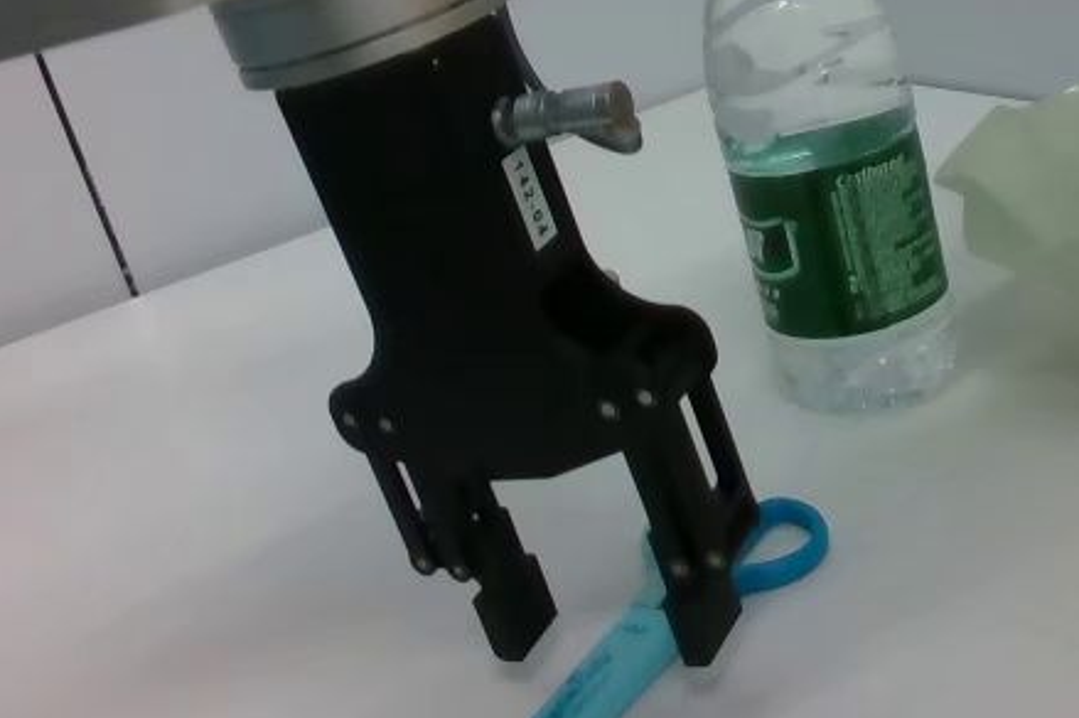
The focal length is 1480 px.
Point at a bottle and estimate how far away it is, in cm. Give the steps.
Pixel: (824, 141)
Edges: (718, 142), (914, 93)
Apparent size = √((914 - 718)² + (142 - 93)²) = 202 px
Actual size ≈ 6.0 cm
Distance from the camera = focal length × actual size / apparent size = 1480 × 6.0 / 202 = 44.0 cm
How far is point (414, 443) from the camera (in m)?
0.32
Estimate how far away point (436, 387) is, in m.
0.31
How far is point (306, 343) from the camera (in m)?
0.65
